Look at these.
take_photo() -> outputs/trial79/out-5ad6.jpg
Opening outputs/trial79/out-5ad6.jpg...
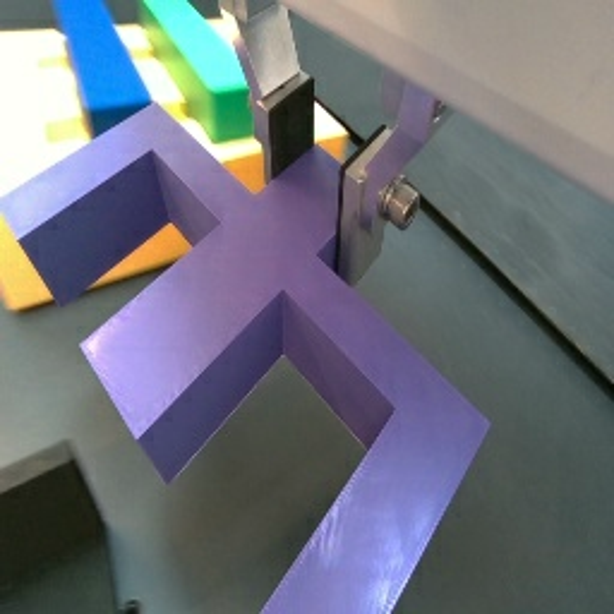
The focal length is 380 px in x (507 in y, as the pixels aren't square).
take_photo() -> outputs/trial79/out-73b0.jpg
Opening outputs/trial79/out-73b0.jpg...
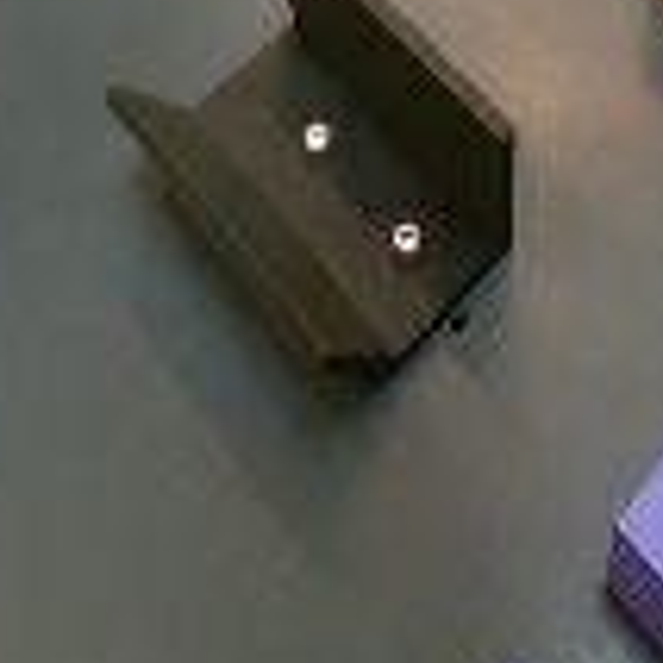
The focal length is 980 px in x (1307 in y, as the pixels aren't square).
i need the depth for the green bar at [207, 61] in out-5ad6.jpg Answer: 25.6cm
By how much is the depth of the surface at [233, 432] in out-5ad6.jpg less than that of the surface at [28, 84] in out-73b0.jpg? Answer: 22.7cm
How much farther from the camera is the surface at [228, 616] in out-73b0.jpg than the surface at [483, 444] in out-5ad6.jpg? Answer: 11.2cm
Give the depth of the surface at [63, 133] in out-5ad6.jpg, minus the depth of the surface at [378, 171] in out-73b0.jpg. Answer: -11.2cm
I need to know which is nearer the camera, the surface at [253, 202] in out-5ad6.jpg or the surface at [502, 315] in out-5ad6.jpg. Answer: the surface at [253, 202] in out-5ad6.jpg
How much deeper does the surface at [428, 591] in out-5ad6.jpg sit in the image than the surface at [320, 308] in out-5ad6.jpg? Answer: 3.8cm
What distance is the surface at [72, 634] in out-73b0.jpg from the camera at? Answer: 31.7cm
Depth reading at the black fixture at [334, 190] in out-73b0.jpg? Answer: 36.6cm
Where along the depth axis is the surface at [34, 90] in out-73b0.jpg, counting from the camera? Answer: 41.5cm
